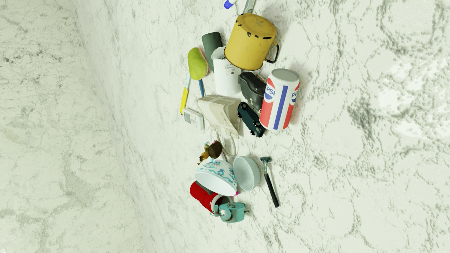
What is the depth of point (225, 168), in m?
1.10
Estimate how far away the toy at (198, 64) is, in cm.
105.4
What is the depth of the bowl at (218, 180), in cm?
102.9
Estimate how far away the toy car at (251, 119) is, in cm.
88.0
